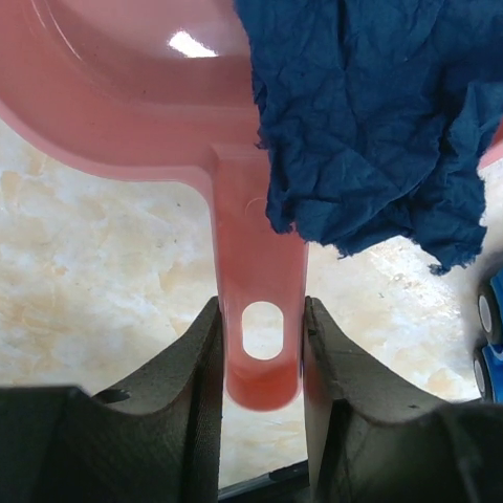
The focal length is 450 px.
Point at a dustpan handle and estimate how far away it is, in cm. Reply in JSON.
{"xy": [260, 257], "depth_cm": 12.2}
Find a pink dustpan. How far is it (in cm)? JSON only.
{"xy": [112, 78], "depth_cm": 12.8}
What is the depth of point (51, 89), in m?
0.11
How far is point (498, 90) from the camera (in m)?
0.09
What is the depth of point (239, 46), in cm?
12.4
